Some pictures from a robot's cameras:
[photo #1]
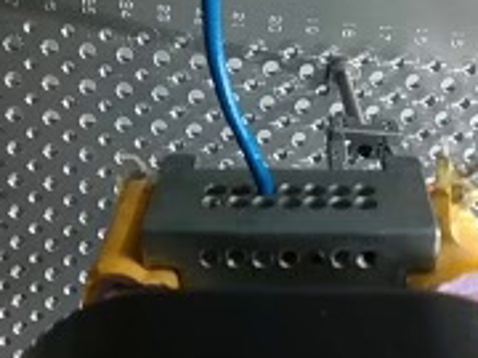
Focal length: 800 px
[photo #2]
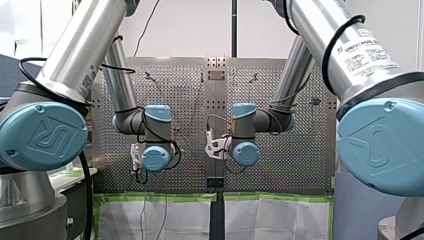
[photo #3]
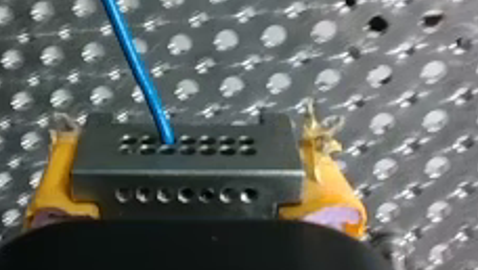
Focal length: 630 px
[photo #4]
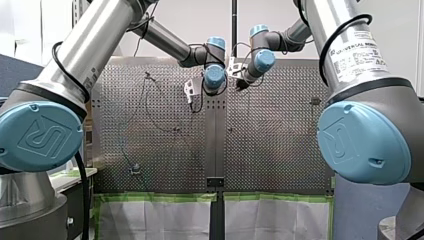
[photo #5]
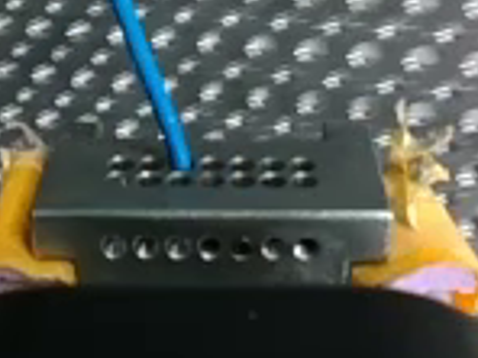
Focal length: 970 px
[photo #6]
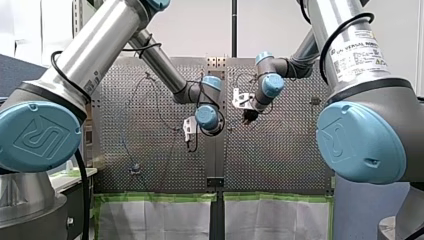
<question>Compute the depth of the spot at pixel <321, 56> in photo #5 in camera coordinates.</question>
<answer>I'd estimate 35.1 centimetres.</answer>
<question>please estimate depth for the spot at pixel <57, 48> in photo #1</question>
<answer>Approximately 46.6 centimetres.</answer>
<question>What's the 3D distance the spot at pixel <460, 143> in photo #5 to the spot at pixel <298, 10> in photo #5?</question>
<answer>Somewhere around 7.4 centimetres.</answer>
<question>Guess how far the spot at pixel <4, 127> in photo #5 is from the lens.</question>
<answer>About 42.5 centimetres from the camera.</answer>
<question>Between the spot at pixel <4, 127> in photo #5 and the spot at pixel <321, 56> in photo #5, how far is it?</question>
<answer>Roughly 15.4 centimetres.</answer>
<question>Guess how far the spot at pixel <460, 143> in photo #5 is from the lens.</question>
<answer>Depth: 33.8 centimetres.</answer>
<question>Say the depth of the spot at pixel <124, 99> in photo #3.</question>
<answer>28.2 centimetres.</answer>
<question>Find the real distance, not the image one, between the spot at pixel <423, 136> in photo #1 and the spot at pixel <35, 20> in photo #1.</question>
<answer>23.5 centimetres or so.</answer>
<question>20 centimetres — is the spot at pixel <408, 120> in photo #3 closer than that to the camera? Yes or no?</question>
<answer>No.</answer>
